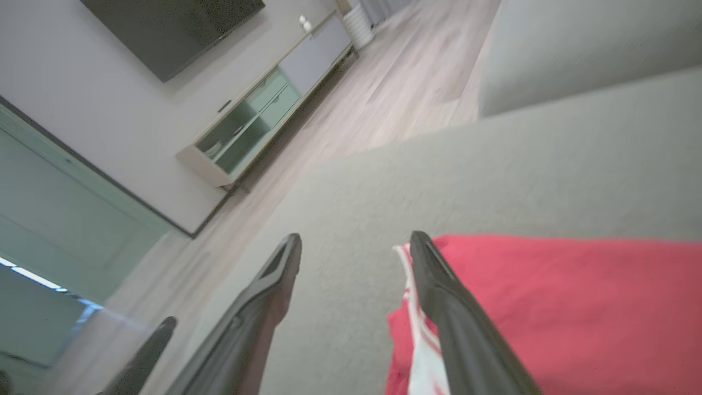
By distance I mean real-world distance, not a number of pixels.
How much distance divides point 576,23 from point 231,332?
621 mm

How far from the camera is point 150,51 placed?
5.864 ft

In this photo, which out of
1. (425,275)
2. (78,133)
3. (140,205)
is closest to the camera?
(425,275)

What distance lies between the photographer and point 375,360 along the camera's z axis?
230 mm

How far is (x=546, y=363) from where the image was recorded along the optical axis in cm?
13.5

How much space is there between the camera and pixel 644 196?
18.0 centimetres

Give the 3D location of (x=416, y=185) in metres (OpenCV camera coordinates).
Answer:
(0.082, -0.042, 0.341)

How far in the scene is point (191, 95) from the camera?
2.050m

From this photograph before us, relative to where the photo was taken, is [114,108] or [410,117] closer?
[410,117]

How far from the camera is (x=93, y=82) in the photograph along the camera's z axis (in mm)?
1637

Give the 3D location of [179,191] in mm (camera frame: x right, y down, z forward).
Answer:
(-1298, -204, 2017)

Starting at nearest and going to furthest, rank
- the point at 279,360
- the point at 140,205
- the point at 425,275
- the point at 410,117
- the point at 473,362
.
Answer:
the point at 473,362 < the point at 425,275 < the point at 279,360 < the point at 410,117 < the point at 140,205

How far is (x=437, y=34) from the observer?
1.907 metres

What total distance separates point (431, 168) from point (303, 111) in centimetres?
276.0

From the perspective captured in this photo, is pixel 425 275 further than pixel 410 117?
No

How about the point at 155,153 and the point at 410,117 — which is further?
the point at 155,153

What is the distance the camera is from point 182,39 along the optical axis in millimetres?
1925

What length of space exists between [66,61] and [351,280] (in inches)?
92.97

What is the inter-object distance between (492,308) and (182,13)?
2.693 meters

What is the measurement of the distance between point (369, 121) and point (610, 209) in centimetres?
152.4

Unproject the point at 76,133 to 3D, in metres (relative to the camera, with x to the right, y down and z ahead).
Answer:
(-1.701, -0.530, 1.596)

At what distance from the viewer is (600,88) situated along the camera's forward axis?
15.20 inches
